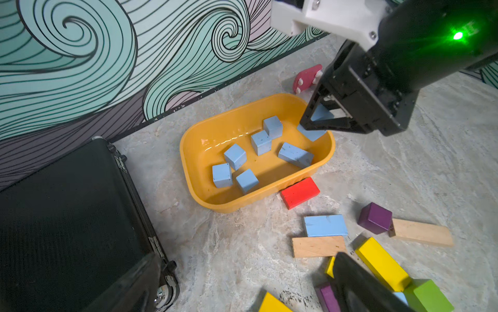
Input: From the camera's view, is it false that the blue brick @ (222,171) is to the right of the gripper?
Output: yes
Input: If the purple cube @ (376,217) gets towed away from the middle of the image, which side goes last, left or right?
Output: left
Input: A box must be placed so both the blue brick @ (222,171) and the purple cube @ (376,217) are to its left in the image. Which one should it sit just beside, the purple cube @ (376,217) or the blue brick @ (222,171)?
Output: the purple cube
Input: If rows were numbered upward starting from the bottom edge, which of the blue cube @ (236,156) or the purple cube @ (376,217) would be in a higher-numbered row?
Output: the blue cube
